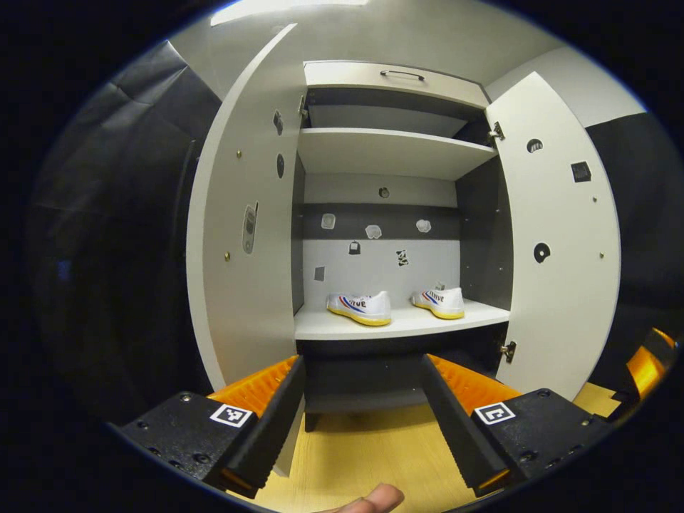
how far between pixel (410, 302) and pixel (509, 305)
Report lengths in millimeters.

279 millimeters

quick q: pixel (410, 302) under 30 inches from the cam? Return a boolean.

True

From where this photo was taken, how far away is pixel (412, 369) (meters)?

0.480 meters

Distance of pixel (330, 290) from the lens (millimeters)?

627 millimeters

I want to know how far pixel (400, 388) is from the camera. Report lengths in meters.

0.400 meters

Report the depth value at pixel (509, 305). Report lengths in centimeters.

38.5 centimeters

